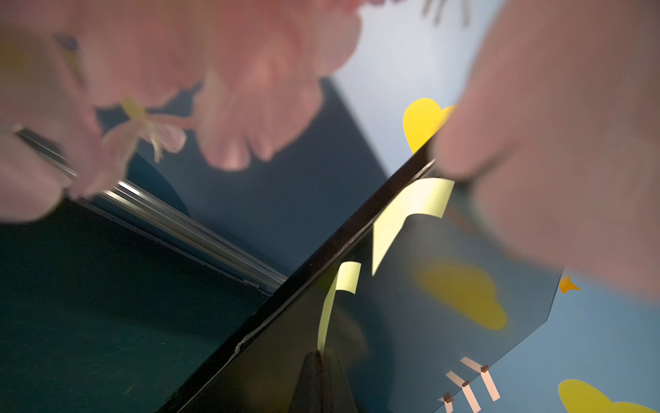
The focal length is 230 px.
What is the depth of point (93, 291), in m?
0.317
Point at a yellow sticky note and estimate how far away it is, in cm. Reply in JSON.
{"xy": [422, 197], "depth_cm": 12.2}
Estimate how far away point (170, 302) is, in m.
0.396
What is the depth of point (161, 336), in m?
0.357
